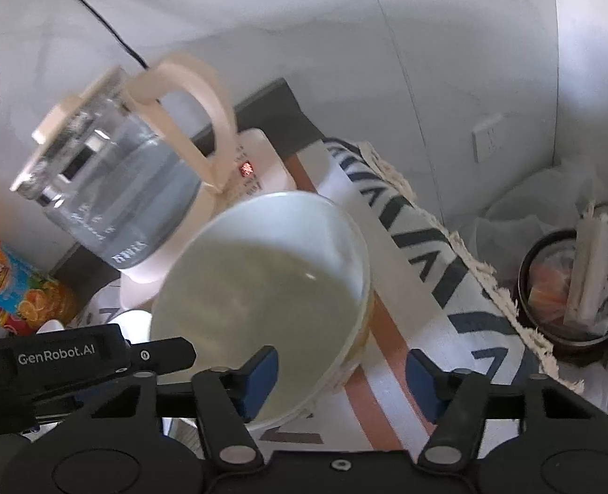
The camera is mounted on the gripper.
Query: Check whether the point at (484,395) lies at a greater depth than the patterned cloth at (429,260).
Result: no
Query: Need the closer of the point at (400,105) and the point at (236,221) to the camera.
Result: the point at (236,221)
Query: Along the viewing direction, how far away is the point at (312,441)? I need it in metres.
Result: approx. 0.193 metres
Query: How much distance separates the camera from the point at (444,299)? I need it in metres.
Result: approx. 0.204 metres
Query: depth from camera for the point at (507,153)
I need it in metres.
Result: approx. 0.647 metres
Query: From this vantage point, how far off is the point at (223,454)? I need it in metres.
Result: approx. 0.054 metres
Query: If you stretched a string from the point at (236,221) straight to the patterned cloth at (429,260), how long would it be? I need it in metres.
Result: approx. 0.135 metres
